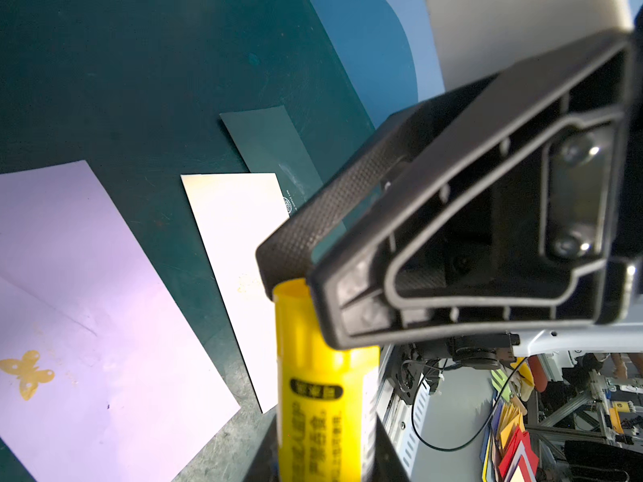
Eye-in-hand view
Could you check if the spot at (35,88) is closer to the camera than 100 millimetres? No
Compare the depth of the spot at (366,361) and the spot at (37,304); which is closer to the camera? The spot at (366,361)
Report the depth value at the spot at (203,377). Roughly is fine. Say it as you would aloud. Two hundred fifteen millimetres
